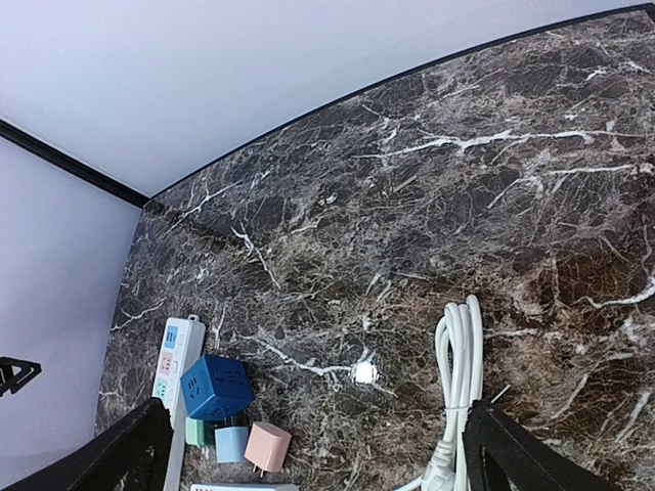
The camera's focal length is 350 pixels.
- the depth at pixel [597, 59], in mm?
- Roughly 257 mm.
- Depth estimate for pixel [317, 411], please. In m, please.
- Roughly 0.328 m.
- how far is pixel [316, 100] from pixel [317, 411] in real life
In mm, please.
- Roughly 440 mm.
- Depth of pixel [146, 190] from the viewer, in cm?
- Roughly 88.3 cm.
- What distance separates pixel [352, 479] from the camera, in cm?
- Roughly 27.5 cm.
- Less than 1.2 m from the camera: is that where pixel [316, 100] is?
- Yes.
